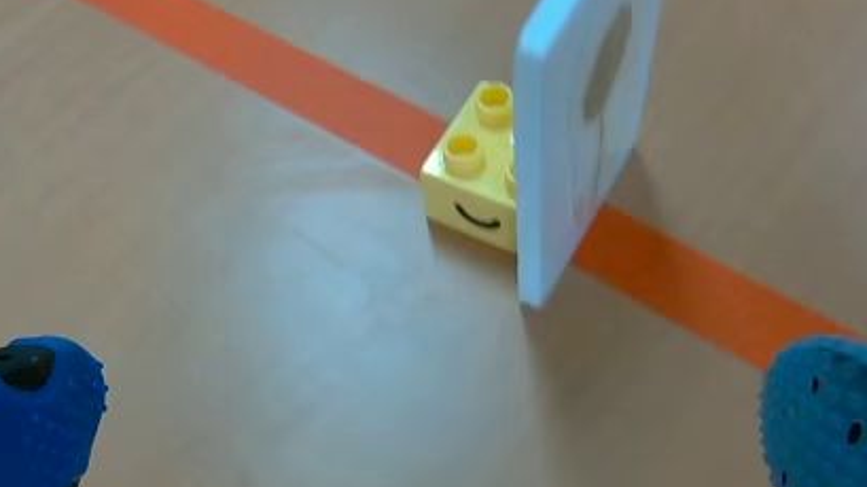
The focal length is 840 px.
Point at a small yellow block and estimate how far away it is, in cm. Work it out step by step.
Location: (471, 168)
Edge pixels: (465, 103), (469, 236)
Size in the image = √((469 − 465)² + (236 − 103)²) = 133 px
Real size ≈ 3.3 cm
Depth = focal length × real size ÷ size in the image = 840 × 3.3 ÷ 133 = 20.8 cm
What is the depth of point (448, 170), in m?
0.20
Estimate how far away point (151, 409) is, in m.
0.20
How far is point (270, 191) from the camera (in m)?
0.23
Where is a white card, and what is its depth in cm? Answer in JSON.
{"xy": [588, 37], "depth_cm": 14.6}
